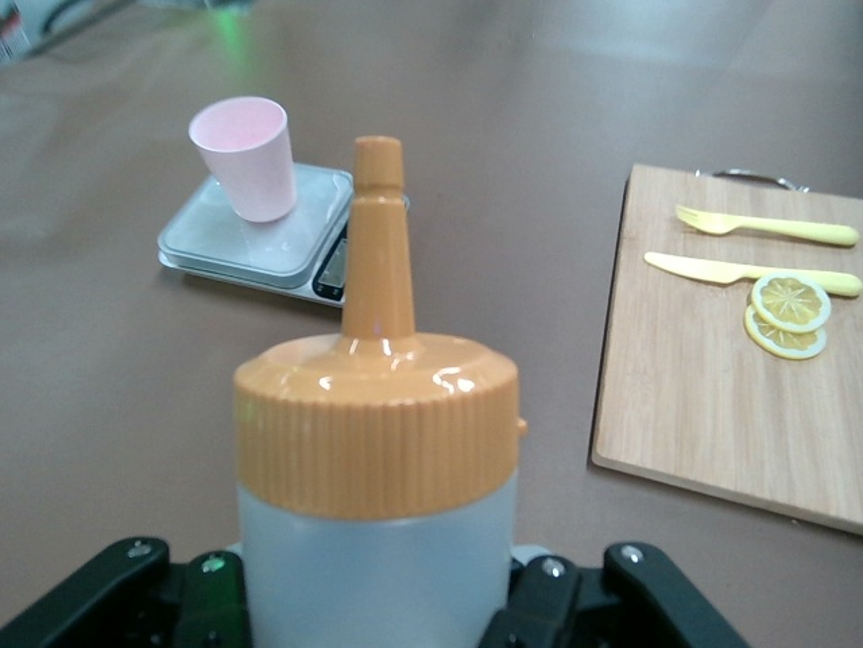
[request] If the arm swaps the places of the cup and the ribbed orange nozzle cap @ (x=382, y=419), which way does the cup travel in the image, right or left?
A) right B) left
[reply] A
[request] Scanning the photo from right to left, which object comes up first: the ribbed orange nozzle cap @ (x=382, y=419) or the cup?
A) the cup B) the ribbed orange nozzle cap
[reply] B
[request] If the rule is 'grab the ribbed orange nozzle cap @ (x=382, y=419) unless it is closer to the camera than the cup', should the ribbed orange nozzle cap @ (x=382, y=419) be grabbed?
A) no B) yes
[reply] A
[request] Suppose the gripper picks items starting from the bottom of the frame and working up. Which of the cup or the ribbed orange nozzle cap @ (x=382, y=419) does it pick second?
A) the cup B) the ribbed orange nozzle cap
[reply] A
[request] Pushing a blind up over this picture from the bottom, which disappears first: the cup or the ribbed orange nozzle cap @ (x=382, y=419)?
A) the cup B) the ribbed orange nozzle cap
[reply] B
